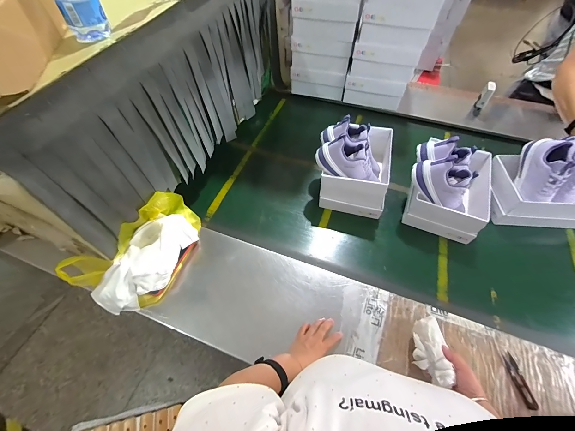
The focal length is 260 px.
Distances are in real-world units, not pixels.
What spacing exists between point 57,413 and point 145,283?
3.477ft

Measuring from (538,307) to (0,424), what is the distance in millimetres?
2008

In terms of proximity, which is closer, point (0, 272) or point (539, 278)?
point (539, 278)

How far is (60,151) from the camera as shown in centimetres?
44.2

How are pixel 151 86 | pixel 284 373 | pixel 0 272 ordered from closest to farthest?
pixel 284 373, pixel 151 86, pixel 0 272

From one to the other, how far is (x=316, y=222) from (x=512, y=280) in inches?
22.00

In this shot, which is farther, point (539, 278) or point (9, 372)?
point (9, 372)

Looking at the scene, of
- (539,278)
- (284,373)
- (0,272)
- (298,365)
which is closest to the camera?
(284,373)

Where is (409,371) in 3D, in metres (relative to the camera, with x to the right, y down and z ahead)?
(0.263, 0.335, 0.567)

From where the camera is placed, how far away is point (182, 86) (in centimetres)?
66.3

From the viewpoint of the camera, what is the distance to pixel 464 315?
65.2 centimetres

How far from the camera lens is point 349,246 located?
0.765 metres

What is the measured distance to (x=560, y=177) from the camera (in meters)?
0.756

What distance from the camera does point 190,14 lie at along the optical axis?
62.3cm

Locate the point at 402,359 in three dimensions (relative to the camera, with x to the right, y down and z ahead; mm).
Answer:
(256, 320, 587)

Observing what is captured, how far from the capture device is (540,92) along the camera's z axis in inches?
47.26

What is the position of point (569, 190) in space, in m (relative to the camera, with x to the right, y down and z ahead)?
(0.845, -0.074, 0.790)

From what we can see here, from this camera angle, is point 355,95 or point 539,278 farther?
point 355,95

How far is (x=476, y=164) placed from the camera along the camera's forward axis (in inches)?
34.34

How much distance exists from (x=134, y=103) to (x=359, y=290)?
26.29 inches

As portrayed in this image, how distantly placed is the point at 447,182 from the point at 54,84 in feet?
2.779

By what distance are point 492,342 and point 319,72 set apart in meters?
1.058

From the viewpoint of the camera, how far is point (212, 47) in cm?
72.8
